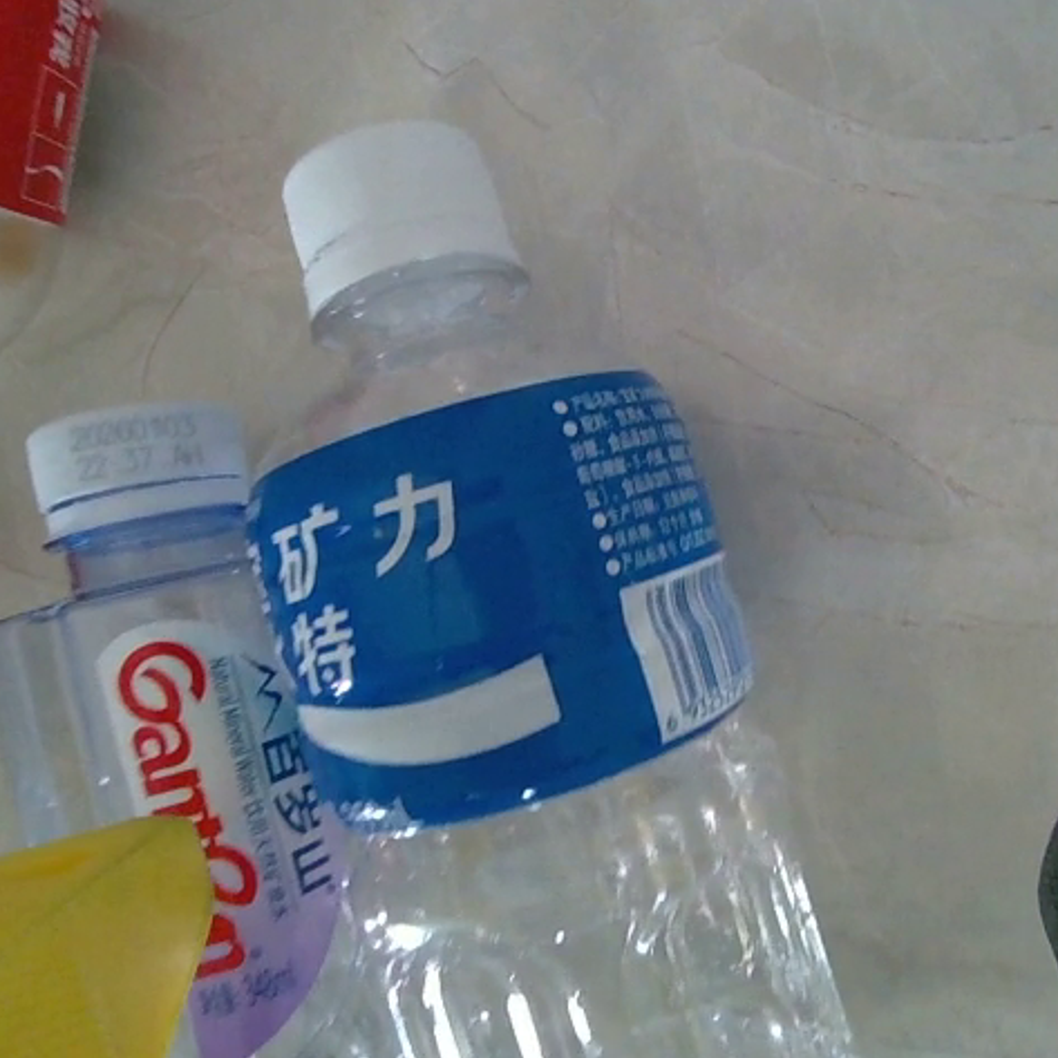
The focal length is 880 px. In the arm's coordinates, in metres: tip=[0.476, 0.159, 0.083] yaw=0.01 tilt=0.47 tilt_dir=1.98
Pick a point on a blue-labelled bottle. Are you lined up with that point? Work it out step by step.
Blue-labelled bottle: pixel (497, 638)
Going straight down, the gripper lands at: (693, 714)
Error right in the image ≈ -0.014 m
Error up in the image ≈ 0.023 m
Image right, in the arm's axes = (cos(yaw), sin(yaw)) = (cos(0.01), sin(0.01)) = (1.000, 0.010)
Image up, in the arm's axes = (-sin(yaw), cos(yaw)) = (-0.010, 1.000)
Move = error right * image right + error up * image up = -0.014 * (1.000, 0.010) + 0.023 * (-0.010, 1.000) = (-0.014, 0.023) m
New position = tip + move = (0.476, 0.159) + (-0.014, 0.023) = (0.462, 0.182) m
Distance to move = sqrt((-0.014)^2 + 0.023^2) = 0.027 m
Lined up (within 0.02 m)? 0.027 >= 0.02, so no
